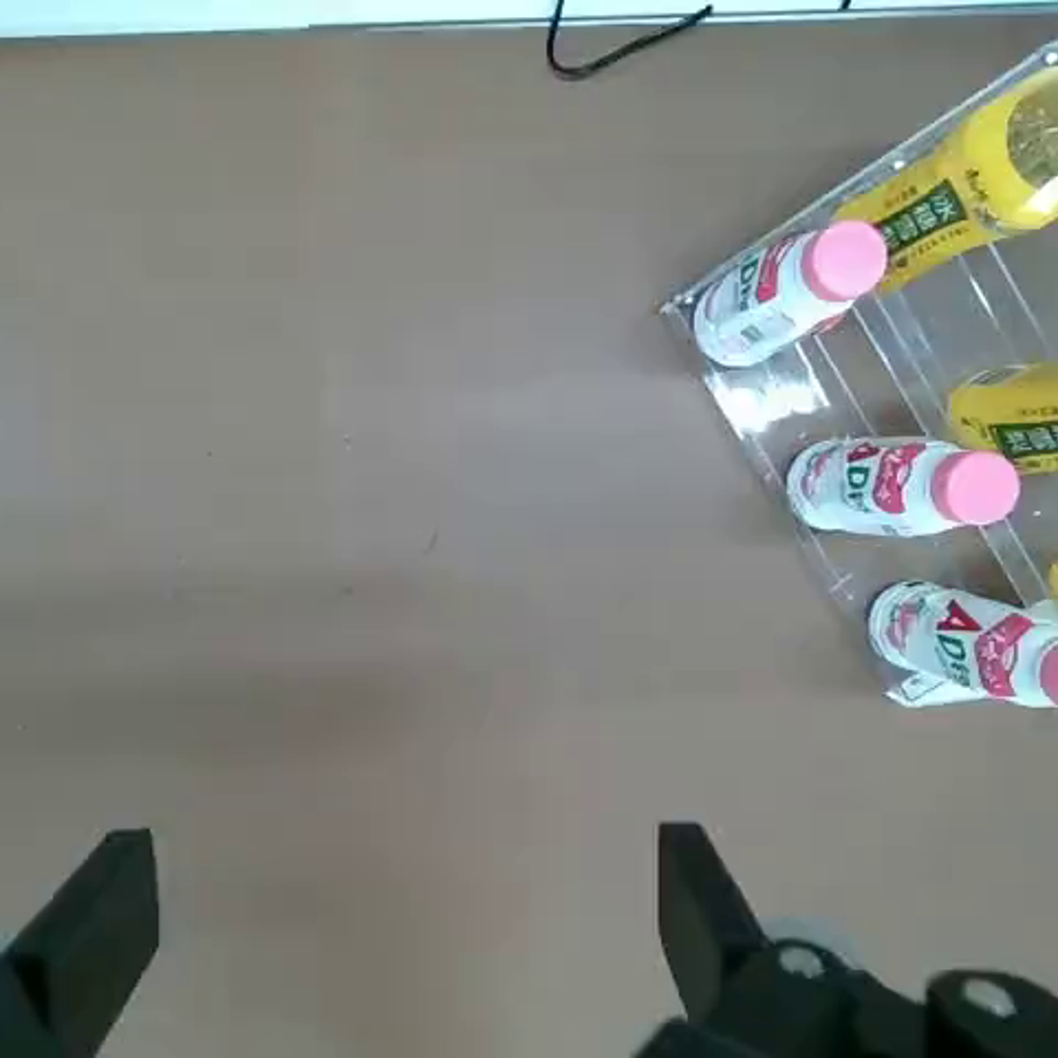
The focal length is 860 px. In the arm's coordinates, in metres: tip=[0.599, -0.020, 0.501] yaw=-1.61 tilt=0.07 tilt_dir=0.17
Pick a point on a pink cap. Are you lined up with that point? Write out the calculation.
Pink cap: at (843, 263)
Where the gripper would land: (463, 576)
Offset right in the picture ≈ 0.202 m
Offset up in the picture ≈ 0.179 m
Picture right, in the arm's axes = (cos(yaw), sin(yaw)) = (cos(-1.61), sin(-1.61)) = (-0.039, -0.999)
Picture up, in the arm's axes = (-sin(yaw), cos(yaw)) = (0.999, -0.039)
Move = offset right × picture right + offset up × picture up = 0.202 × (-0.039, -0.999) + 0.179 × (0.999, -0.039) = (0.171, -0.209) m
New position = tip + move = (0.599, -0.020) + (0.171, -0.209) = (0.770, -0.229) m
Distance to move = √(0.171² + (-0.209)²) = 0.270 m
Lined up (within 0.02 m)? 0.270 ≥ 0.02, so no
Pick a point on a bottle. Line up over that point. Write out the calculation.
Bottle: at (1039, 148)
Where the gripper would land: (463, 576)
Offset right in the picture ≈ 0.255 m
Offset up in the picture ≈ 0.207 m
Picture right, in the arm's axes = (cos(yaw), sin(yaw)) = (cos(-1.61), sin(-1.61)) = (-0.039, -0.999)
Picture up, in the arm's axes = (-sin(yaw), cos(yaw)) = (0.999, -0.039)
Move = offset right × picture right + offset up × picture up = 0.255 × (-0.039, -0.999) + 0.207 × (0.999, -0.039) = (0.197, -0.263) m
New position = tip + move = (0.599, -0.020) + (0.197, -0.263) = (0.796, -0.283) m
Distance to move = √(0.197² + (-0.263)²) = 0.329 m
Lined up already (within 0.02 m)? 0.329 ≥ 0.02, so no
